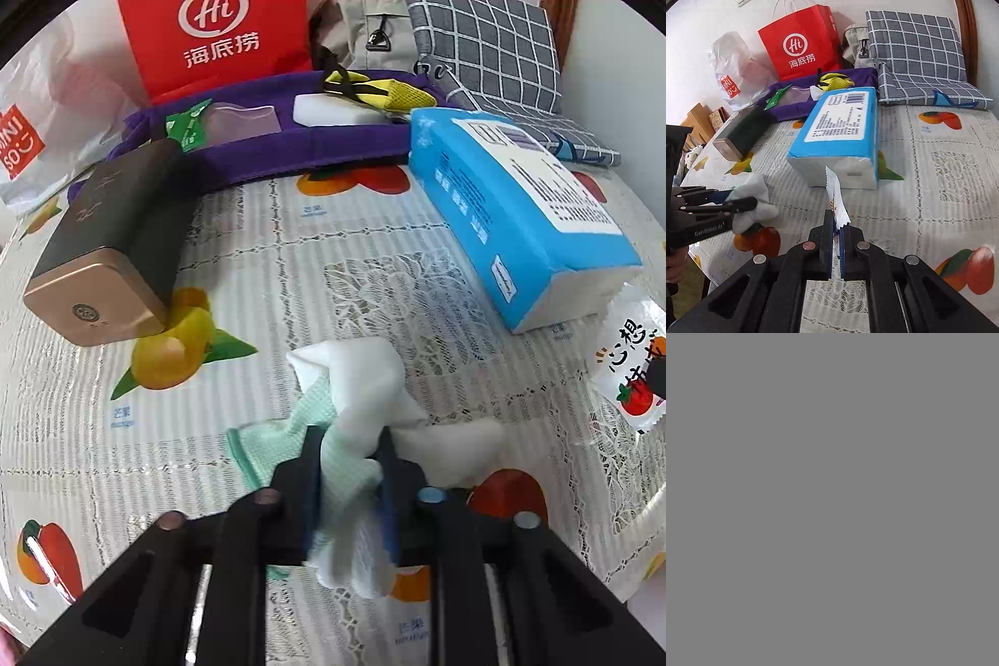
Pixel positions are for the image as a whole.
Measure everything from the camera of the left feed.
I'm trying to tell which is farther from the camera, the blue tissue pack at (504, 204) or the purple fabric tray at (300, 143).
purple fabric tray
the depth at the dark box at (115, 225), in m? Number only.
0.118
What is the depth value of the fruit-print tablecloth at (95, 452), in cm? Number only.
12.6
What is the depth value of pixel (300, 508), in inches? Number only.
2.9
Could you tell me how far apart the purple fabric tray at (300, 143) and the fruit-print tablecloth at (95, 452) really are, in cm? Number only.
23.5
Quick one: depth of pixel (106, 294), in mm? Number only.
123
